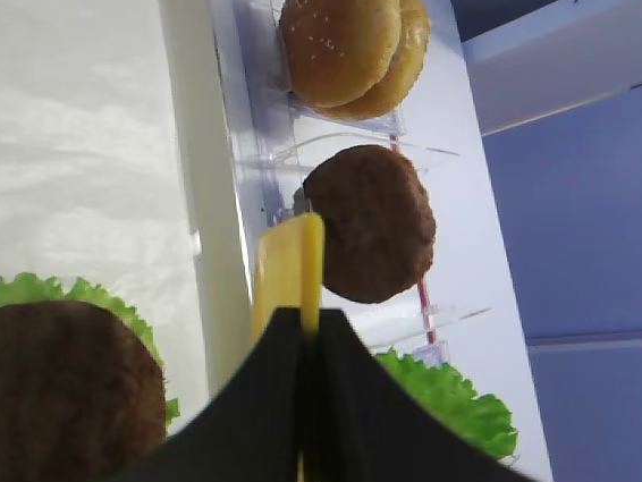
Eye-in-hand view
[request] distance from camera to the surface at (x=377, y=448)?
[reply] 68 mm.
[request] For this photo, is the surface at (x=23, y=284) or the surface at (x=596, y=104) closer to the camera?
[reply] It's the surface at (x=23, y=284).
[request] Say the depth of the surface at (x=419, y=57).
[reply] Somewhere near 332 mm.
